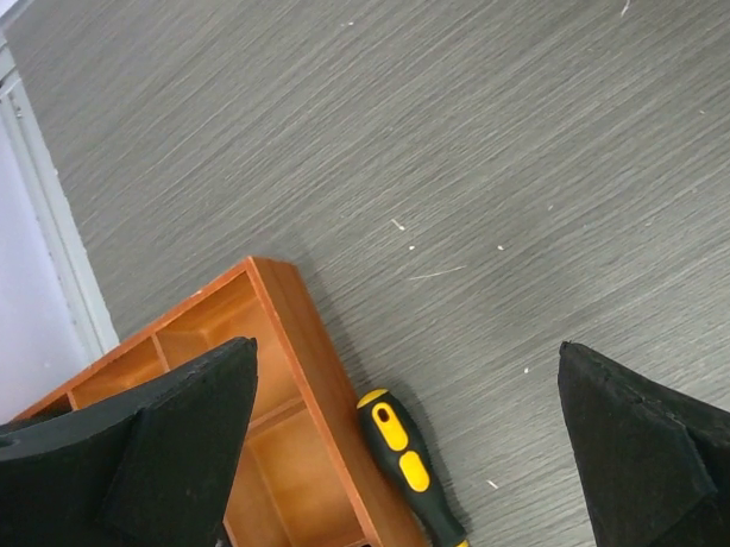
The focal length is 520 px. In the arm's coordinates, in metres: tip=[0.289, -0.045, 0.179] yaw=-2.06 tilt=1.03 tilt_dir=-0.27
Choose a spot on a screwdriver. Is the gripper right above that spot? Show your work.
Screwdriver: pixel (391, 434)
Where the gripper would land: (504, 350)
Error right in the image: about -0.061 m
Error up in the image: about -0.048 m
Image right, in the arm's axes = (cos(yaw), sin(yaw)) = (cos(-2.06), sin(-2.06)) = (-0.470, -0.883)
Image up, in the arm's axes = (-sin(yaw), cos(yaw)) = (0.883, -0.470)
Move = error right * image right + error up * image up = -0.061 * (-0.470, -0.883) + (-0.048) * (0.883, -0.470) = (-0.014, 0.076) m
New position = tip + move = (0.289, -0.045) + (-0.014, 0.076) = (0.275, 0.031) m
Distance to move = sqrt((-0.014)^2 + 0.076^2) = 0.077 m
Lined up (within 0.02 m)? 0.077 >= 0.02, so no
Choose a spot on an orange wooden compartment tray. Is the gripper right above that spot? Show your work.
Orange wooden compartment tray: pixel (315, 505)
Where the gripper would land: (504, 350)
Error right in the image: about -0.123 m
Error up in the image: about -0.101 m
Image right, in the arm's axes = (cos(yaw), sin(yaw)) = (cos(-2.06), sin(-2.06)) = (-0.470, -0.883)
Image up, in the arm's axes = (-sin(yaw), cos(yaw)) = (0.883, -0.470)
Move = error right * image right + error up * image up = -0.123 * (-0.470, -0.883) + (-0.101) * (0.883, -0.470) = (-0.031, 0.156) m
New position = tip + move = (0.289, -0.045) + (-0.031, 0.156) = (0.258, 0.111) m
Distance to move = sqrt((-0.031)^2 + 0.156^2) = 0.159 m
Lined up (within 0.02 m)? 0.159 >= 0.02, so no
